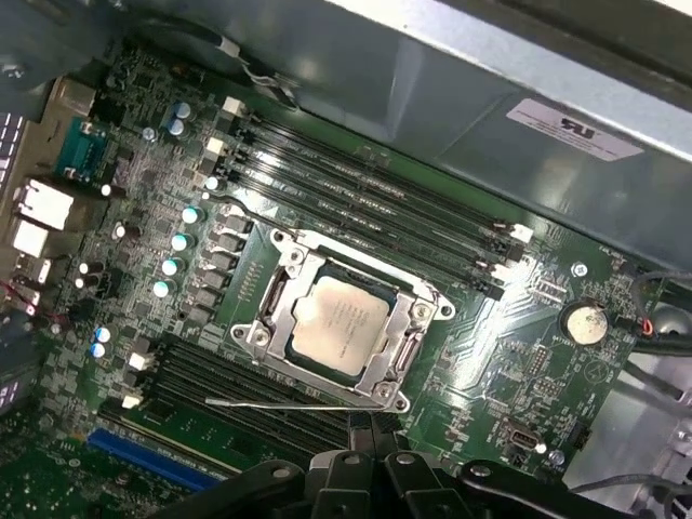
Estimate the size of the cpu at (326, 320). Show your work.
Real size ≈ 4.6 cm
Endpoints: (294, 306), (375, 343)
Size in pixels = sqrt((375 - 294)^2 + (343 - 306)^2) = 89 px
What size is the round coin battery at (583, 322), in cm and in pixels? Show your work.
Real size ≈ 2.2 cm
Endpoints: (561, 329), (606, 316)
Size in pixels = sqrt((606 - 561)^2 + (329 - 316)^2) = 47 px
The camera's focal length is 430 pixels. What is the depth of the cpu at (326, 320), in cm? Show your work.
Distance = focal length * real size / size in pixels = 430 * 4.6 / 89 = 22.2 cm
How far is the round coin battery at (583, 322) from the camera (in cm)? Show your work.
Distance = focal length * real size / size in pixels = 430 * 2.2 / 47 = 20.1 cm
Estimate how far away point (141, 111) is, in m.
0.221
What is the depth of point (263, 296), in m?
0.228
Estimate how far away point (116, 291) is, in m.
0.231
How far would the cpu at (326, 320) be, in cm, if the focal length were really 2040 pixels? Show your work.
Distance = focal length * real size / size in pixels = 2040 * 4.6 / 89 = 105.4 cm
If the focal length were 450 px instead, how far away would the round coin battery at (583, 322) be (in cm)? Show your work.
Distance = focal length * real size / size in pixels = 450 * 2.2 / 47 = 21.1 cm
